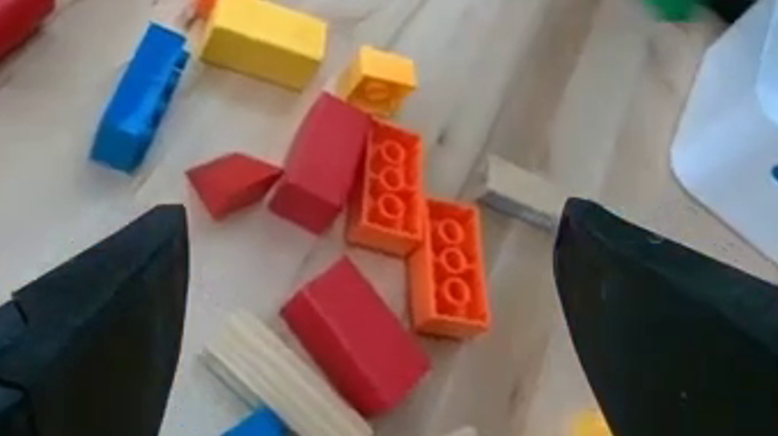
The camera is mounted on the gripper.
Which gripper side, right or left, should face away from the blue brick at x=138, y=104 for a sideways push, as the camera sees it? right
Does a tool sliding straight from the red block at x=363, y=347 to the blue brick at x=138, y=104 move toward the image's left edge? yes
